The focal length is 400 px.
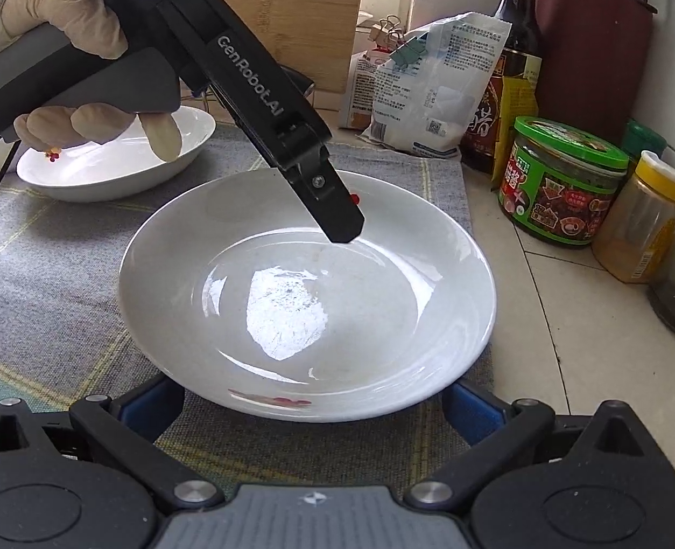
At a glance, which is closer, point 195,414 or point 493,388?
point 195,414

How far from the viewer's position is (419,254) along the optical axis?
0.656 ft

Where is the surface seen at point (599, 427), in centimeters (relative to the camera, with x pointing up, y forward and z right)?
(-3.3, 7.0, 5.9)

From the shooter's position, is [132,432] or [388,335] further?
[388,335]

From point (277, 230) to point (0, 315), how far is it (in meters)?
0.173

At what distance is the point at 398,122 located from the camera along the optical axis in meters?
0.364

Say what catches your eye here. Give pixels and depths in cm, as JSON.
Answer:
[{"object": "shallow white dish", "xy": [112, 165], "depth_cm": 30.5}, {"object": "plate", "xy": [306, 290], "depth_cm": 18.5}, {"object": "knife block", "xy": [592, 47], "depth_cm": 27.9}]

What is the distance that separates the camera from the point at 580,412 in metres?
0.167

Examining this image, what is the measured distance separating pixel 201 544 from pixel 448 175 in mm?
330

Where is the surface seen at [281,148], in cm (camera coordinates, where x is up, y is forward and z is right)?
(4.0, 12.2, -1.8)

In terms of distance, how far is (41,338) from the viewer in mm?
165

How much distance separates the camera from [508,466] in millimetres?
66

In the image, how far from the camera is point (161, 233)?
6.83 inches

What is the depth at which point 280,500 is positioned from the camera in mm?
52

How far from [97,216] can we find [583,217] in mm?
363

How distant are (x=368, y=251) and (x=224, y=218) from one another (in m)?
0.077

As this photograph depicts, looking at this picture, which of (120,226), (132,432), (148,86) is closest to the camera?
(132,432)

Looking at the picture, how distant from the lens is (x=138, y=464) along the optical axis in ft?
0.193
